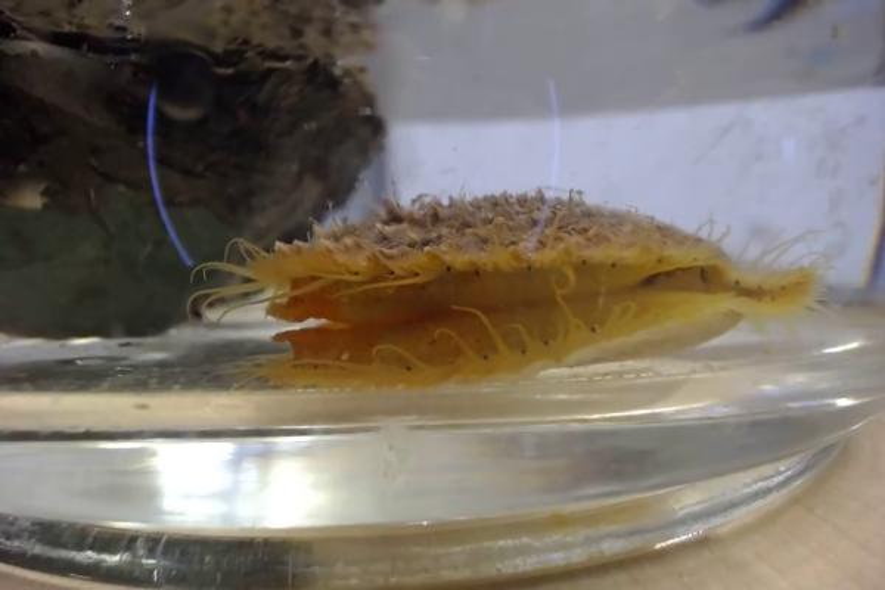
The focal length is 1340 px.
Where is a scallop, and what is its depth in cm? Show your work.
Location: (497, 289)
Endpoints: (196, 294), (816, 276)
Size in pixels = sqrt((816 - 196)^2 + (294 - 276)^2) = 620 px
Physical size ≈ 7.3 cm
Distance = focal length * physical size / size in pixels = 1340 * 7.3 / 620 = 15.8 cm
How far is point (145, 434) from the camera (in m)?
0.153
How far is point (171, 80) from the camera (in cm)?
17.4
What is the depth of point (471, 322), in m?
0.157
